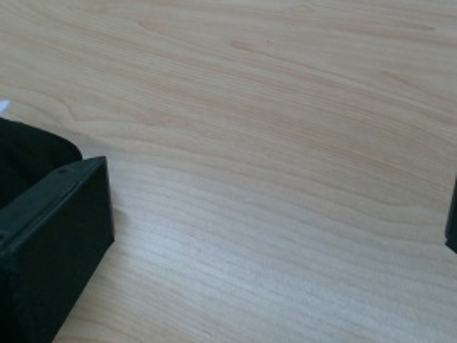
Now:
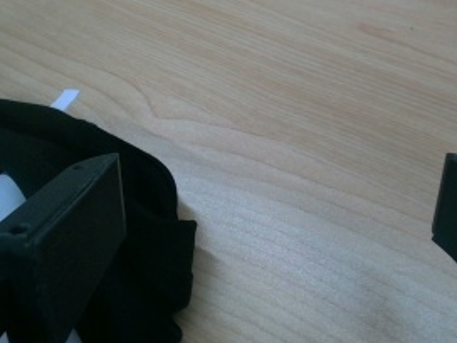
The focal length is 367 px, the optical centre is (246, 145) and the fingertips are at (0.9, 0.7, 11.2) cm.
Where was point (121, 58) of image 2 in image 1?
[48, 80]
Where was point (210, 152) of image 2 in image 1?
[116, 139]
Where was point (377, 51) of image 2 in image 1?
[242, 59]
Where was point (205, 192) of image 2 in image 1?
[112, 167]
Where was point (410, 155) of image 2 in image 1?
[259, 126]
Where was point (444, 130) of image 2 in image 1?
[283, 107]
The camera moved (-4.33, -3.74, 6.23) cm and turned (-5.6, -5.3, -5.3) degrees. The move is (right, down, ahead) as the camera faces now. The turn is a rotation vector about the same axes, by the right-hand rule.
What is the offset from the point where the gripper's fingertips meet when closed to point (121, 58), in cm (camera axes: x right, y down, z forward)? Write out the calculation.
Same point in image 1: (48, 80)
Lens distortion: small
Corrected for the turn = (48, 80) rotated by (5.6, 5.3, 5.3) degrees = (94, 30)
Disparity in y = 30 - 58 = -28 px
Pixels from centre = 30 - 145 = -115 px
Depth = (focal length * move down - pixels from centre * move ahead) / disparity = (367 * (-3.74) - (-115) * 6.23) / (-28) = (-1372.58 - (-716.45)) / (-28) = -656.13 / (-28) = 23.4 cm
Right of the camera = (x - centre x) * depth / focal length = (121 - 246) * 23.4 / 367 = -8.0 cm
Down from the camera = (y - centre y) * depth / focal length = (58 - 145) * 23.4 / 367 = -5.5 cm
From the fingertips = (right, down, depth) - fingertips = (-8.0, -5.5, 23.4) - (0.9, 0.7, 11.2) = (-8.9, -6.2, 12.2) cm
Is that point where the fingertips would close? no
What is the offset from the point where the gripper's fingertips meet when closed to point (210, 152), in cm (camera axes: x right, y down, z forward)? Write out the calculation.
Same point in image 1: (116, 139)
Lens distortion: small
Corrected for the turn = (116, 139) rotated by (5.6, 5.3, 5.3) degrees = (155, 93)
Disparity in y = 93 - 152 = -59 px
Pixels from centre = 93 - 145 = -52 px
Depth = (focal length * move down - pixels from centre * move ahead) / disparity = (367 * (-3.74) - (-52) * 6.23) / (-59) = (-1372.58 - (-323.96)) / (-59) = -1048.62 / (-59) = 17.8 cm
Right of the camera = (x - centre x) * depth / focal length = (210 - 246) * 17.8 / 367 = -1.7 cm
Down from the camera = (y - centre y) * depth / focal length = (152 - 145) * 17.8 / 367 = 0.3 cm
From the fingertips = (right, down, depth) - fingertips = (-1.7, 0.3, 17.8) - (0.9, 0.7, 11.2) = (-2.6, -0.4, 6.6) cm
Is that point where the fingertips would close? no
